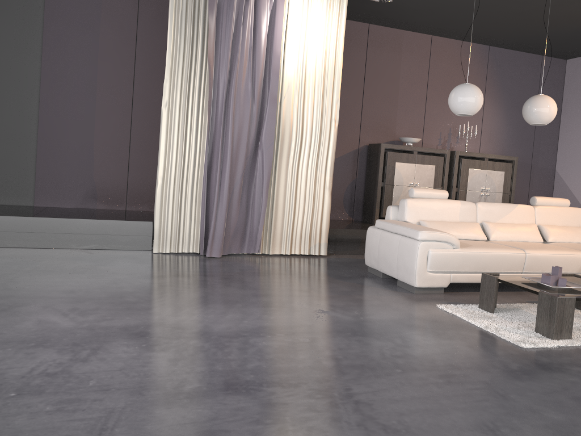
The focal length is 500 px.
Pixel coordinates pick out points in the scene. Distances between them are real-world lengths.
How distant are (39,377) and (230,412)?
33.0 inches

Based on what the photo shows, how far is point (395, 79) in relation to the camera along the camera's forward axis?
7.04 m

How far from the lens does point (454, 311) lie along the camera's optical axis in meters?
3.65

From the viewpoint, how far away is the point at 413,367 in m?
2.54

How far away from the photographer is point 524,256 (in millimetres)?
4402

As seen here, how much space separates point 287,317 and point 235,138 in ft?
7.65

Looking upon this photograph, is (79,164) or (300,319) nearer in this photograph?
(300,319)

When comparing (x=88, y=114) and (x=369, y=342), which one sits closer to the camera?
(x=369, y=342)

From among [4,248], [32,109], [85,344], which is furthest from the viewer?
[32,109]

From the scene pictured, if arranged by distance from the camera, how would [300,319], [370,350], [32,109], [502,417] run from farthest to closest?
[32,109] > [300,319] > [370,350] > [502,417]

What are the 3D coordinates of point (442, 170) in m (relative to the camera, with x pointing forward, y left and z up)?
(6.90, -2.08, 0.31)

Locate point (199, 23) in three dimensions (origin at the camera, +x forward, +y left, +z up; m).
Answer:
(5.03, 0.91, 1.70)

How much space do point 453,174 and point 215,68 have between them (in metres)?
3.74

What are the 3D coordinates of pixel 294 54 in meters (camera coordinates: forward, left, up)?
(5.35, -0.05, 1.48)

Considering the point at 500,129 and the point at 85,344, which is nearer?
the point at 85,344

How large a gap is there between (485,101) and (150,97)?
486 cm

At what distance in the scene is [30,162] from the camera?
5698 millimetres

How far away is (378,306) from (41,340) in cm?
220

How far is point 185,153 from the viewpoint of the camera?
5066 mm

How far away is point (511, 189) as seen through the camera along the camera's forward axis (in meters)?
7.32

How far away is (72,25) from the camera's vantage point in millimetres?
5714

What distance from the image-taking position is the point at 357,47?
682 cm

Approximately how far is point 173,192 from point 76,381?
10.1 ft
